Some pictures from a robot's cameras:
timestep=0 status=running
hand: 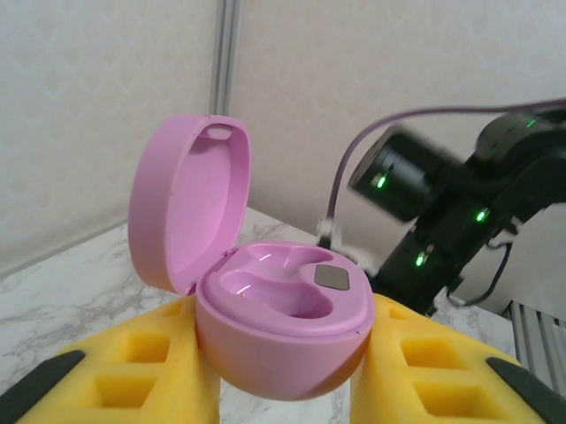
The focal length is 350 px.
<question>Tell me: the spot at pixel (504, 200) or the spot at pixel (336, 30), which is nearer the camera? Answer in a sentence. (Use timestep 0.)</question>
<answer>That's the spot at pixel (504, 200).</answer>
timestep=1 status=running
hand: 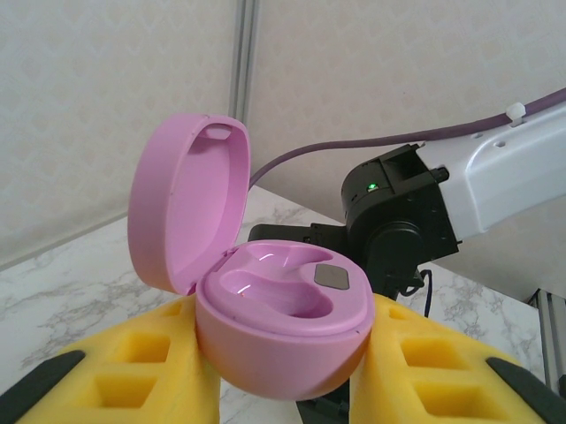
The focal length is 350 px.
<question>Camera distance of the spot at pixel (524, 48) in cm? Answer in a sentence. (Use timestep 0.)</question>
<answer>It's roughly 53.9 centimetres from the lens.</answer>
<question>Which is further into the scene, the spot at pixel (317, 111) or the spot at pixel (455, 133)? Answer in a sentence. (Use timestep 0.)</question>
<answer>The spot at pixel (317, 111) is the farther one.</answer>
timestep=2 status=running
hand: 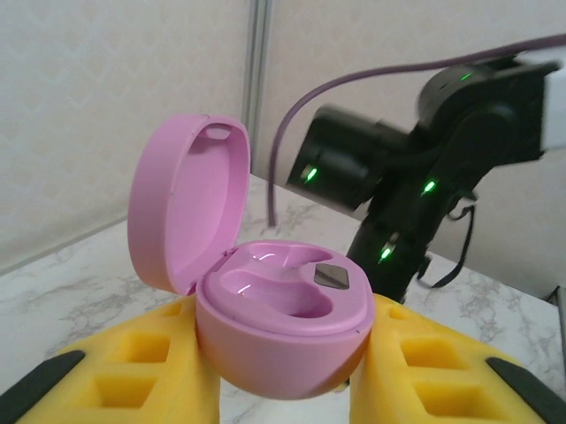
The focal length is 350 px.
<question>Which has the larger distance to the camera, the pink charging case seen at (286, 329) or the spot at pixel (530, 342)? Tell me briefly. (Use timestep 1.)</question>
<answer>The spot at pixel (530, 342).</answer>
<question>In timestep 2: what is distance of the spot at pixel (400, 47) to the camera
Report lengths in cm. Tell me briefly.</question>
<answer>64.1 centimetres or so.</answer>
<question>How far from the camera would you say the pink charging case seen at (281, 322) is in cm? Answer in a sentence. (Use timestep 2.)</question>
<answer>The pink charging case seen at (281, 322) sits about 6.3 centimetres away.</answer>
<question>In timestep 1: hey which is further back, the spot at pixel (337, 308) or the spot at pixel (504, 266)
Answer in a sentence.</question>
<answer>The spot at pixel (504, 266) is further away.</answer>
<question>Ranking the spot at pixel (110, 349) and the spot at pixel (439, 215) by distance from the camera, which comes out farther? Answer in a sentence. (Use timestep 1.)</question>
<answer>That would be the spot at pixel (439, 215).</answer>
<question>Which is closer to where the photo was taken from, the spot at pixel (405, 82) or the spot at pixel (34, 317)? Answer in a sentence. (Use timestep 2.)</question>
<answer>It looks like the spot at pixel (34, 317) is nearer.</answer>
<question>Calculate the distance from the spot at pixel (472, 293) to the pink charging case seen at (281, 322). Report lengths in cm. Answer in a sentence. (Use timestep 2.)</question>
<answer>That's roughly 63.3 centimetres.</answer>
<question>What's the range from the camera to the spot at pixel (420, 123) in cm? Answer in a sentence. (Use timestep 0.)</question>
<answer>The camera is 64.9 centimetres from the spot at pixel (420, 123).</answer>
